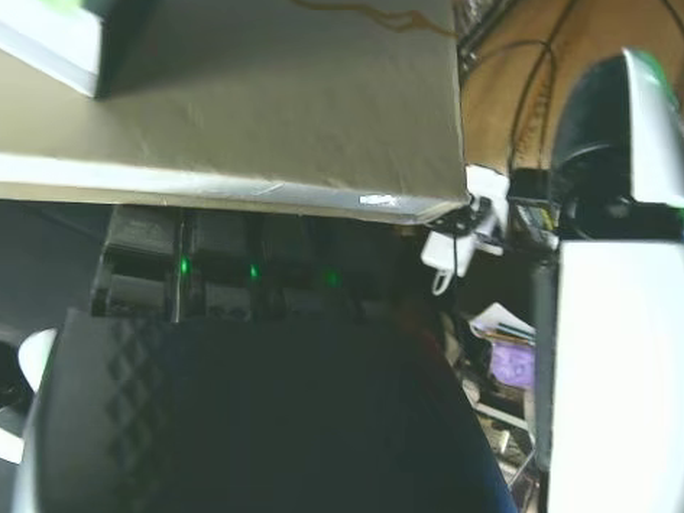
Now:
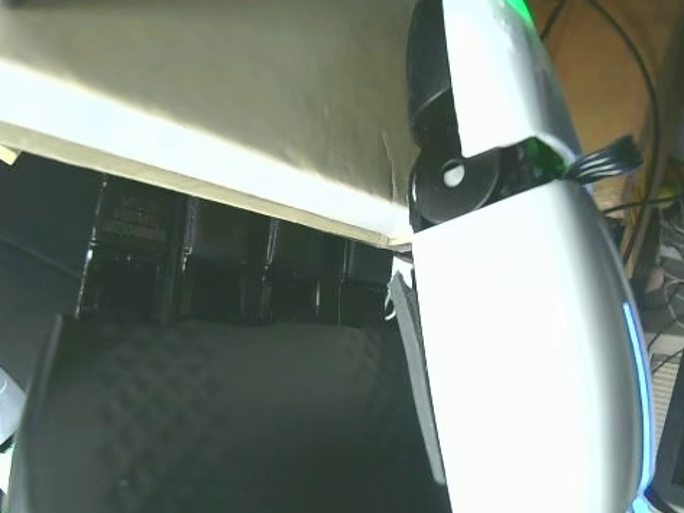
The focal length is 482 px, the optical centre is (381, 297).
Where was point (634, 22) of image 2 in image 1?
out of view
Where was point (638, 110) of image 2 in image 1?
[672, 69]
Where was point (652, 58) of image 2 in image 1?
out of view
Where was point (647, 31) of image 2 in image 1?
out of view
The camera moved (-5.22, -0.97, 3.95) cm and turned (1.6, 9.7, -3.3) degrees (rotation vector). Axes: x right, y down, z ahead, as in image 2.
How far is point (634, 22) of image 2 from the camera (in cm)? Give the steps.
Match in image 1: out of view, so can't triangulate
Depth ≈ 61.5 cm
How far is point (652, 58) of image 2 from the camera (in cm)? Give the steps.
Match in image 1: out of view, so can't triangulate
Depth ≈ 59.1 cm
